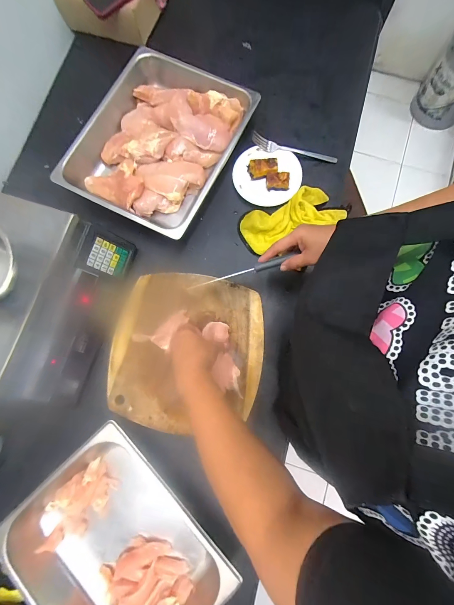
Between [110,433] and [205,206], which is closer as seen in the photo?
[110,433]

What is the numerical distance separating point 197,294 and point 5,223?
35.1 cm

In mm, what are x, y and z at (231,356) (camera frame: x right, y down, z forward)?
(8, 103, 501)

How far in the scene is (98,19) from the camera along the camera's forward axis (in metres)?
0.61

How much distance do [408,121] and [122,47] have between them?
140.1 centimetres

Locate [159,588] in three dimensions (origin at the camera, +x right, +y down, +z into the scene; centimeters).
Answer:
(-11.3, 47.7, 44.0)

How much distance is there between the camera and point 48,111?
1.948 feet

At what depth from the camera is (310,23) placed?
79.1 centimetres

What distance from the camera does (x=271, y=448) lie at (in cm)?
48.4

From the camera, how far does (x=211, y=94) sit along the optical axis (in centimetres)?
56.0

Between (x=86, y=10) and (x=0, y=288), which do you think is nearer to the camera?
(x=0, y=288)

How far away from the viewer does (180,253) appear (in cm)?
57.5

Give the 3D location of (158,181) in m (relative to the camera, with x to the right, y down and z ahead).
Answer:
(-0.145, -0.255, 0.555)

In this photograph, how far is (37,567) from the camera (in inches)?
17.05

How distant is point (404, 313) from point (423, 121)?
170.9 cm

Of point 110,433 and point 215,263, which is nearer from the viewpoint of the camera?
point 110,433

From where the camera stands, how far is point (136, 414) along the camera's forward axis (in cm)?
48.8

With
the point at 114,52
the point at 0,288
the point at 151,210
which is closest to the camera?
the point at 0,288

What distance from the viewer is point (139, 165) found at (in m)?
0.57

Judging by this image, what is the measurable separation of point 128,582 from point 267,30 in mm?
1227

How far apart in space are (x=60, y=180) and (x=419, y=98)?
1727 mm

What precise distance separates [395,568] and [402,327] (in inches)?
6.04

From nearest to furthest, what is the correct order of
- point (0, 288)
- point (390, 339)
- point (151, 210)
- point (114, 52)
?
point (390, 339), point (0, 288), point (151, 210), point (114, 52)
